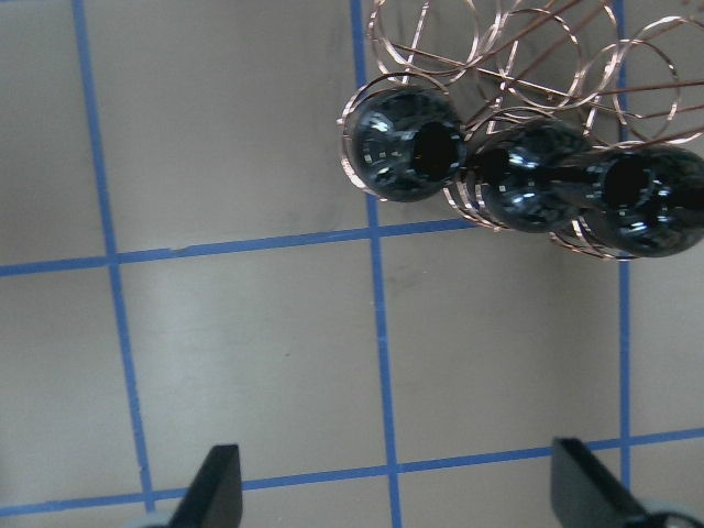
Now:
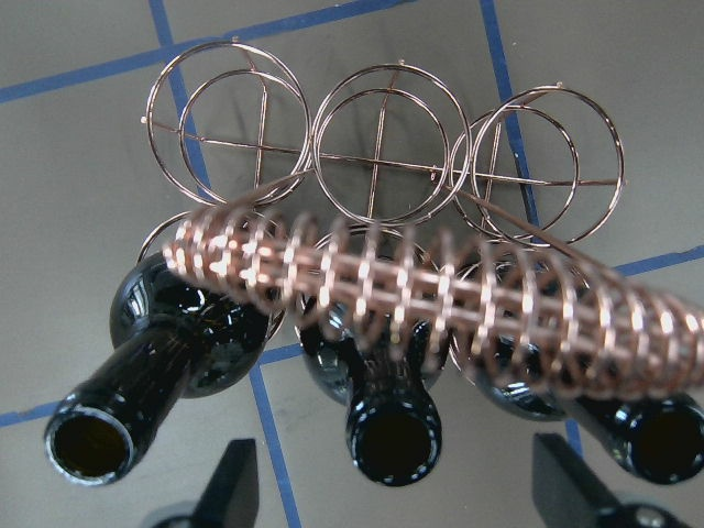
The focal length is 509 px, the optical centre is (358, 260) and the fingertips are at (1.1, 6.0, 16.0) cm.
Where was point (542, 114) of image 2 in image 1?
[658, 51]
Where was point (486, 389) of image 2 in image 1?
[614, 232]
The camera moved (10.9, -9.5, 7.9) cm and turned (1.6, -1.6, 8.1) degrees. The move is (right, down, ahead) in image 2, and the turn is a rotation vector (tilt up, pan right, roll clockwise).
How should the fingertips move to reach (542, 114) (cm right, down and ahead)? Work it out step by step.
In image 1: (658, 51)
Lens distortion: small
With the camera's turn undone = (658, 51) rotated by (-1.6, 1.6, -8.1) degrees = (642, 23)
Disparity in x = 642 - 542 = 100 px
Pixels from centre = 642 - 358 = 284 px
Depth = (focal length × move right - pixels from centre × move ahead) / disparity = (509 × 10.9 - 284 × 7.9) / 100 = (5548.1 - 2243.6) / 100 = 3304.5 / 100 = 33.0 cm
Right of the camera = (x - centre x) × depth / focal length = (542 - 358) × 33.0 / 509 = 11.9 cm
Down from the camera = (y - centre y) × depth / focal length = (114 - 260) × 33.0 / 509 = -9.5 cm
From the fingertips = (right, down, depth) - fingertips = (11.9, -9.5, 33.0) - (1.1, 6.0, 16.0) = (10.8, -15.5, 17.0) cm
Between the fingers? no
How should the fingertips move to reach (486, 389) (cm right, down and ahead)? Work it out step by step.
In image 1: (614, 232)
Lens distortion: small
With the camera's turn undone = (614, 232) rotated by (-1.6, 1.6, -8.1) degrees = (626, 209)
Disparity in y = 209 - 389 = -180 px
Pixels from centre = 209 - 260 = -51 px
Depth = (focal length × move down - pixels from centre × move ahead) / disparity = (509 × (-9.5) - (-51) × 7.9) / (-180) = (-4835.5 - (-402.9)) / (-180) = -4432.6 / (-180) = 24.6 cm
Right of the camera = (x - centre x) × depth / focal length = (486 - 358) × 24.6 / 509 = 6.2 cm
Down from the camera = (y - centre y) × depth / focal length = (389 - 260) × 24.6 / 509 = 6.2 cm
From the fingertips = (right, down, depth) - fingertips = (6.2, 6.2, 24.6) - (1.1, 6.0, 16.0) = (5.1, 0.2, 8.6) cm
Between the fingers? no
